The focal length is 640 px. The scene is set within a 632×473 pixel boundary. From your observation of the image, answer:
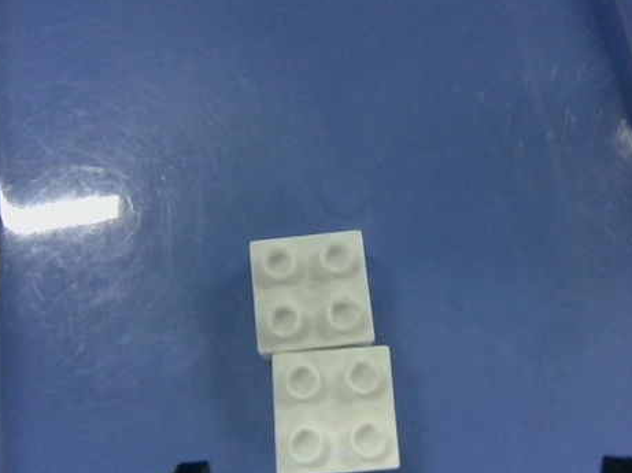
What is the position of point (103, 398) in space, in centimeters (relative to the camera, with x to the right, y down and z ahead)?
(-6.2, 4.7, 19.0)

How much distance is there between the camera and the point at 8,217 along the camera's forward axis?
20.5 cm

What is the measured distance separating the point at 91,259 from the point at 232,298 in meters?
0.045

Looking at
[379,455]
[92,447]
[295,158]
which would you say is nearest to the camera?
[379,455]

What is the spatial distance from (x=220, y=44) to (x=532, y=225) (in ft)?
0.398

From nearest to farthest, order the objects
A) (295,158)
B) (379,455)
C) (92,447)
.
1. (379,455)
2. (92,447)
3. (295,158)

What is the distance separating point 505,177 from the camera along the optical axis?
20.6 centimetres

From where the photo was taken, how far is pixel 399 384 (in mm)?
190

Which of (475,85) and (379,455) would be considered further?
(475,85)

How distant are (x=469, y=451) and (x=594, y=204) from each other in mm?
89

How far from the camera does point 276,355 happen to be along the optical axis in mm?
173

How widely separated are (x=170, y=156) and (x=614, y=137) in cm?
14.7

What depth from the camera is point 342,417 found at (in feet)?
0.551

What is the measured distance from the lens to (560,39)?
0.721 feet

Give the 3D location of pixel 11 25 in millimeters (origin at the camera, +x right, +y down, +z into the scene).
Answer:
(-104, -72, 225)

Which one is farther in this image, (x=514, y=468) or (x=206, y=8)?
(x=206, y=8)

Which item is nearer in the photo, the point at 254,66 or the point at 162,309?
the point at 162,309

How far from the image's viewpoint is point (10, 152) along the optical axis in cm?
21.2

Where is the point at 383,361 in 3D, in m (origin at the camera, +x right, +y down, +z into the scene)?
(0.018, 0.034, 0.171)

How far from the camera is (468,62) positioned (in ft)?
0.715

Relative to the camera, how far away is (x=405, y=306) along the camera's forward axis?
0.196 meters

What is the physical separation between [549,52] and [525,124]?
29mm
